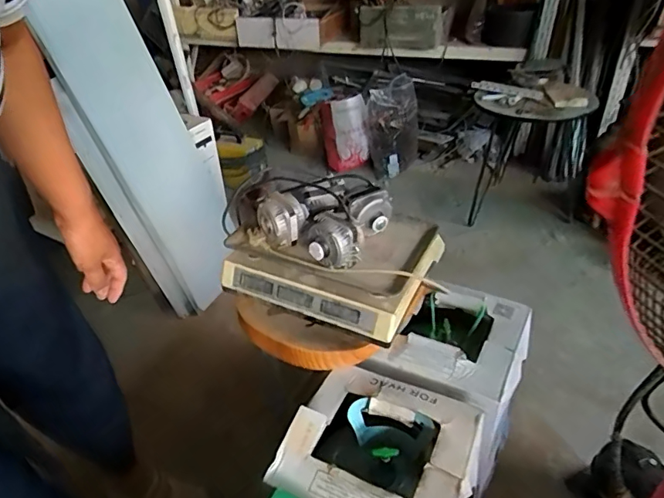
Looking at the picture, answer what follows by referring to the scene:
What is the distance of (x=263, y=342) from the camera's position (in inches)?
32.99

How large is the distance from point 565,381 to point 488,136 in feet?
4.29

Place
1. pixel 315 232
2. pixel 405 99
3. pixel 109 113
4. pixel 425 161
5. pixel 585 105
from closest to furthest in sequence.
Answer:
pixel 315 232 → pixel 109 113 → pixel 585 105 → pixel 405 99 → pixel 425 161

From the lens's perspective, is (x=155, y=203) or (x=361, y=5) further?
(x=361, y=5)

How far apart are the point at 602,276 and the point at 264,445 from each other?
3.763 ft

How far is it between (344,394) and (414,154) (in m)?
1.65

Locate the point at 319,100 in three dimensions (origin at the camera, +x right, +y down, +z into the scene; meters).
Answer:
(-0.065, -0.697, 2.249)

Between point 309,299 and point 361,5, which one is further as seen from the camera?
point 361,5

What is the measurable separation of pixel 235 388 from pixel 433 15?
166.0 centimetres

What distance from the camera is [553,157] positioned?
213.3 cm

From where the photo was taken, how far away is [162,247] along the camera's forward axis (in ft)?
4.59

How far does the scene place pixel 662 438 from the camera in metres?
0.96

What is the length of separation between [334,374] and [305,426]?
0.13 metres

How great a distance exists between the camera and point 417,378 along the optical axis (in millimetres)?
802

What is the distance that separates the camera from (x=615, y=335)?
4.564 ft

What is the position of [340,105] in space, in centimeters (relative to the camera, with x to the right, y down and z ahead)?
(3.4, -62.4, 208.4)

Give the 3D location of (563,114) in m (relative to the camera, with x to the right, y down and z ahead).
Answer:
(0.758, -0.443, 1.630)

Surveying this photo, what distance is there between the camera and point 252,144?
7.034 ft

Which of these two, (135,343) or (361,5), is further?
(361,5)

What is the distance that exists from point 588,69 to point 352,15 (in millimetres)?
1080

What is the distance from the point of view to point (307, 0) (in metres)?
2.42

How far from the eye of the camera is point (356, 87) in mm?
2739

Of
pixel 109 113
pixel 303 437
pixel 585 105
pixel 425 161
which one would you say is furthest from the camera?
pixel 425 161
